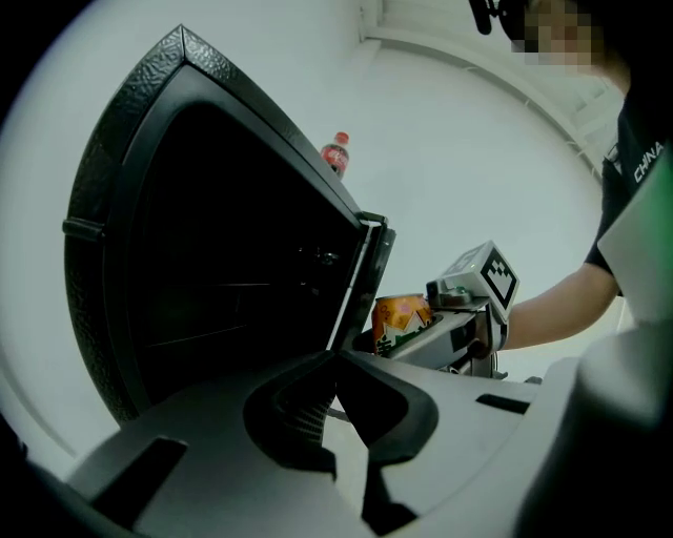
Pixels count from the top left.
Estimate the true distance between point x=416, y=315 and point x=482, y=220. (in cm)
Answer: 78.4 cm
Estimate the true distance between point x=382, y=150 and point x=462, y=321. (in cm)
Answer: 82.1 cm
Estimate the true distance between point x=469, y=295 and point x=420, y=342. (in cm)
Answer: 8.5 cm
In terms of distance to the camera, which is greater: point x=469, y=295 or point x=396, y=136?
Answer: point x=396, y=136
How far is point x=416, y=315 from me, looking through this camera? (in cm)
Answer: 13.6 cm
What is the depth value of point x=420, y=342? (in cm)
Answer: 10.8 cm
